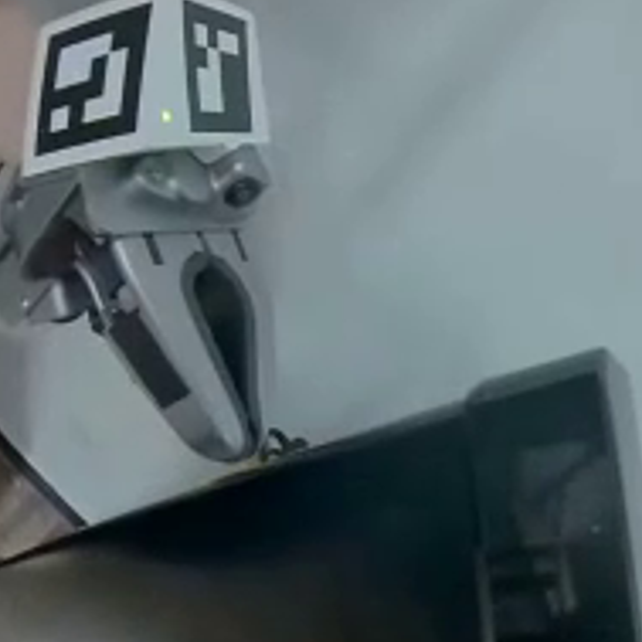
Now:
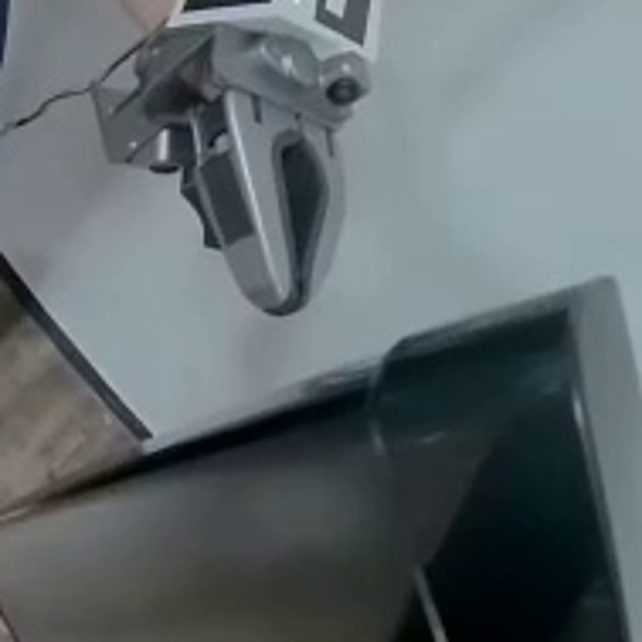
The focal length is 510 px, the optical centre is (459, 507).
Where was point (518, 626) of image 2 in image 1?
moved
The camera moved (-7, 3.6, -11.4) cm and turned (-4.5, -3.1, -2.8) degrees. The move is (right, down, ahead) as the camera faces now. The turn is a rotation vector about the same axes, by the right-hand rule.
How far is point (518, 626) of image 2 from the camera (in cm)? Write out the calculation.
Match in image 1: it moved, so can't triangulate
Estimated depth ≈ 9.3 cm
